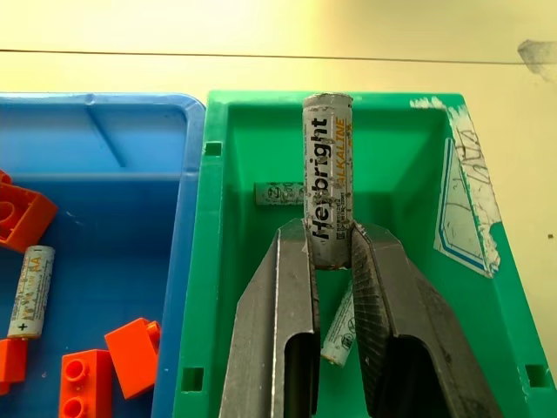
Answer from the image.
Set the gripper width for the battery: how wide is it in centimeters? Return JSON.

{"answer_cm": 1.3}

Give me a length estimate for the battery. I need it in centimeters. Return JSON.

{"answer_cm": 4.8}

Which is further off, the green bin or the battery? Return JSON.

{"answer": "green bin"}

